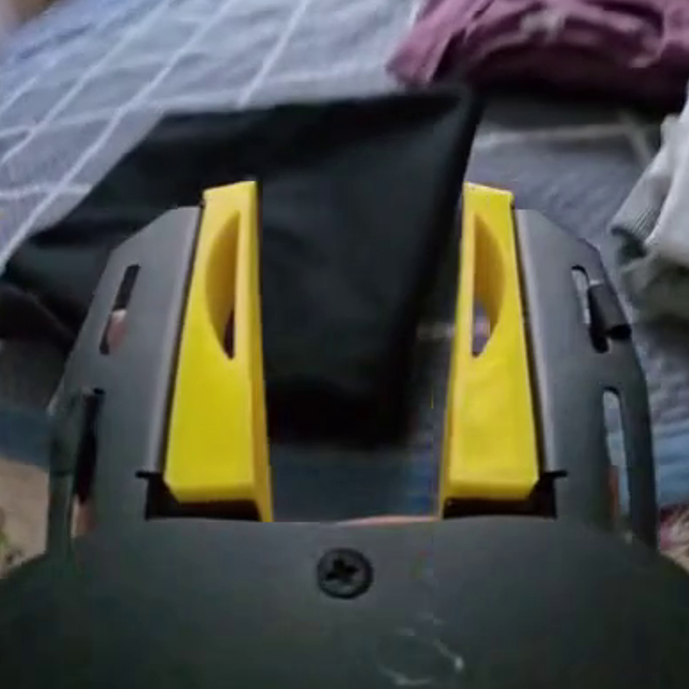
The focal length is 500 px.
quick check: pixel (467, 446) or pixel (535, 7) closer to cam?
=> pixel (467, 446)
Please tell me the depth of pixel (572, 197) as seen from the camera. I need it in cm.
=> about 29.9 cm
Distance of pixel (311, 444) from the lens? I need it in cm.
=> about 25.0 cm
